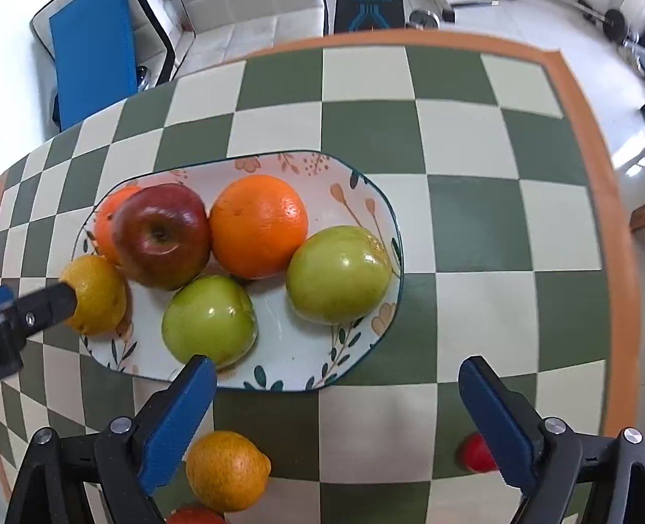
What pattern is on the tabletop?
It has a green and off-white checkered pattern.
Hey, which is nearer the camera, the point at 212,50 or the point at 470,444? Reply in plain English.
From the camera's viewpoint, the closer of the point at 212,50 and the point at 470,444 is the point at 470,444.
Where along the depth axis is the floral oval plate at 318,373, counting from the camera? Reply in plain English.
The distance between the lens and the floral oval plate at 318,373 is 17.9cm.
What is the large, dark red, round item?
It is a red apple.
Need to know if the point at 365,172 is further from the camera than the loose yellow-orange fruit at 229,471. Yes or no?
yes
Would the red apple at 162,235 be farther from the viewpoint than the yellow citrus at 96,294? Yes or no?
no
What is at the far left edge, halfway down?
It is part of a black robotic gripper with blue pads.
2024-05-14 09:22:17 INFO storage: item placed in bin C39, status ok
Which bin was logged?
Bin C39
